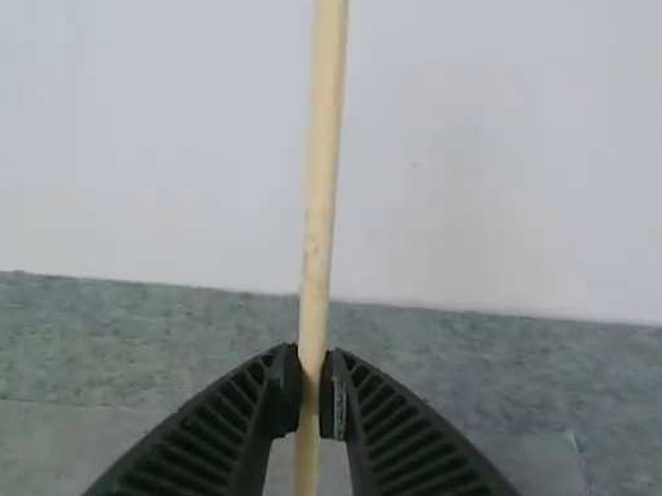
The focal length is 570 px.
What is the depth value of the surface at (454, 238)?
Around 45.8cm.

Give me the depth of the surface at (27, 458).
Approximately 35.2cm.

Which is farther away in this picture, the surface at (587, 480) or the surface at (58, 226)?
It would be the surface at (58, 226).

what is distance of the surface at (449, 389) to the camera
Somewhere near 43.3cm.

